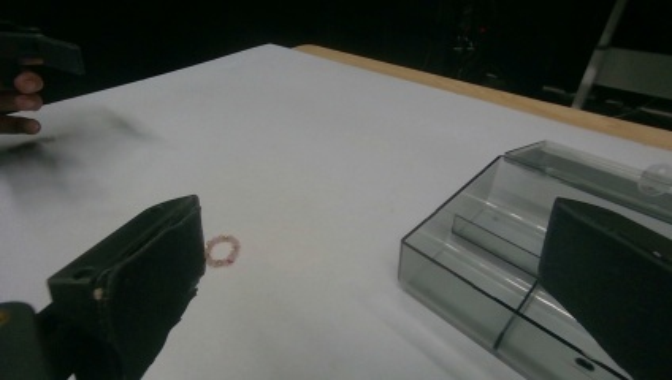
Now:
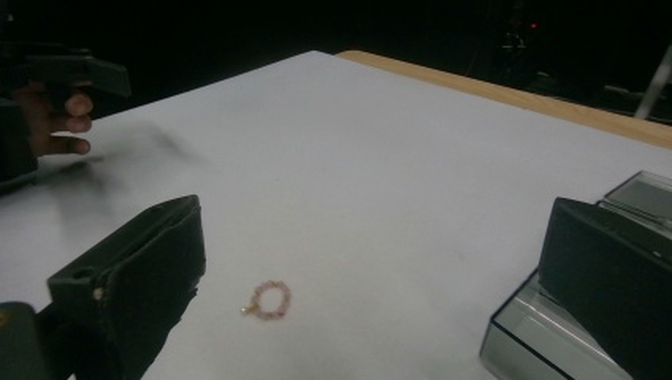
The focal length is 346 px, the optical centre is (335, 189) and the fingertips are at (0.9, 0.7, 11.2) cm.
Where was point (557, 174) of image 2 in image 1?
[481, 147]
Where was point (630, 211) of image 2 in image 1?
[521, 162]
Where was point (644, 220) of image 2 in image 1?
[530, 168]
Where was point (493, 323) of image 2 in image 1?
[405, 244]
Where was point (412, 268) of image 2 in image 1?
[349, 221]
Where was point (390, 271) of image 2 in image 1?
[329, 224]
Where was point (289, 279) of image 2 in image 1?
[239, 234]
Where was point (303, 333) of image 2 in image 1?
[249, 275]
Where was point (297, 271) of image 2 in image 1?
[246, 227]
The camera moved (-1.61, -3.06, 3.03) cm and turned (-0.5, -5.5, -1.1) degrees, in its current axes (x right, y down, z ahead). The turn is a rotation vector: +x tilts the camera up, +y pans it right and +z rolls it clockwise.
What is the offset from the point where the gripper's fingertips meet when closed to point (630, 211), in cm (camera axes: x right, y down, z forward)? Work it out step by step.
In image 1: (521, 162)
Lens distortion: small
With the camera's turn undone = (521, 162) rotated by (0.5, 5.5, 1.1) degrees = (567, 161)
Shift in x = 567 − 630 = -63 px
Pixels from centre = 567 − 335 = 232 px
Depth = (focal length × move right − pixels from centre × move ahead) / shift = (346 × (-1.61) − 232 × 3.03) / (-63) = (-557.06 − 702.96) / (-63) = -1260.02 / (-63) = 20.0 cm
Right of the camera ≈ 17.2 cm
Down from the camera ≈ 1.3 cm
From the fingertips = (right, down, depth) − fingertips = (17.2, 1.3, 20.0) − (0.9, 0.7, 11.2) = (16.3, 0.6, 8.8) cm
Between the fingers? no
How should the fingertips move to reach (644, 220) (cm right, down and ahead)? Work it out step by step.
In image 1: (530, 168)
Lens distortion: small
With the camera's turn undone = (530, 168) rotated by (0.5, 5.5, 1.1) degrees = (577, 168)
Shift in x = 577 − 644 = -67 px
Pixels from centre = 577 − 335 = 242 px
Depth = (focal length × move right − pixels from centre × move ahead) / shift = (346 × (-1.61) − 242 × 3.03) / (-67) = (-557.06 − 733.26) / (-67) = -1290.32 / (-67) = 19.3 cm
Right of the camera ≈ 17.4 cm
Down from the camera ≈ 1.8 cm
From the fingertips = (right, down, depth) − fingertips = (17.4, 1.8, 19.3) − (0.9, 0.7, 11.2) = (16.5, 1.1, 8.1) cm
Between the fingers? no
